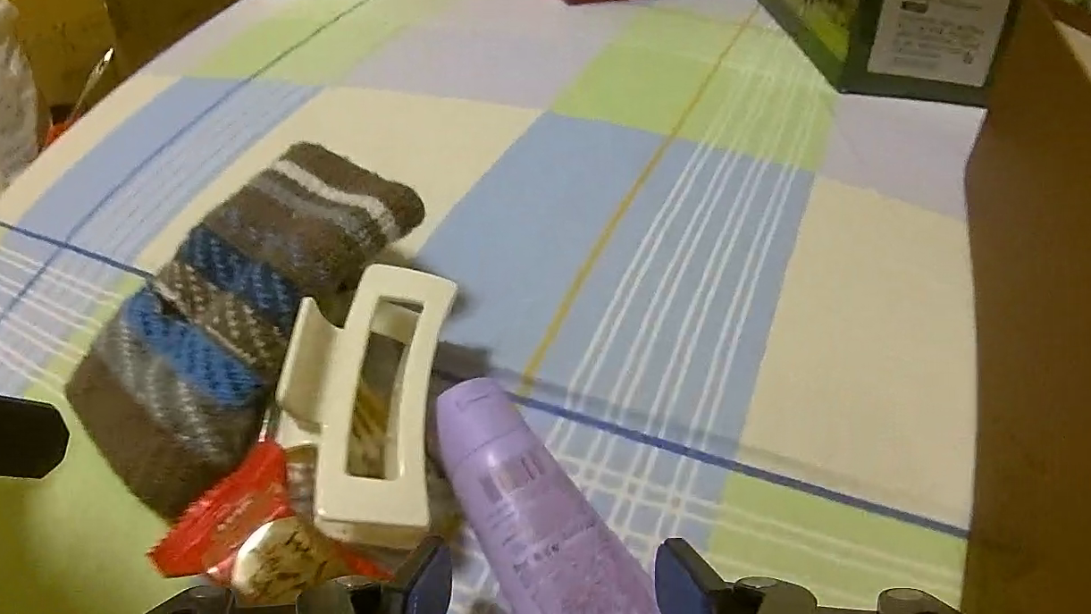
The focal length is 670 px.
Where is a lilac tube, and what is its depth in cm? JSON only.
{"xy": [554, 534], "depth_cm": 17.9}
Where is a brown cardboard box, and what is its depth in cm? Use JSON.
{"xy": [1089, 311], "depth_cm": 13.8}
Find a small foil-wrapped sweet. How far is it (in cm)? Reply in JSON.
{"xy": [281, 561], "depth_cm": 16.1}
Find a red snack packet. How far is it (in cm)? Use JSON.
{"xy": [232, 525], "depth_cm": 16.4}
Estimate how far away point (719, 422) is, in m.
0.220
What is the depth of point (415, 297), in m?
0.206
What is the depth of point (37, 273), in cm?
28.7
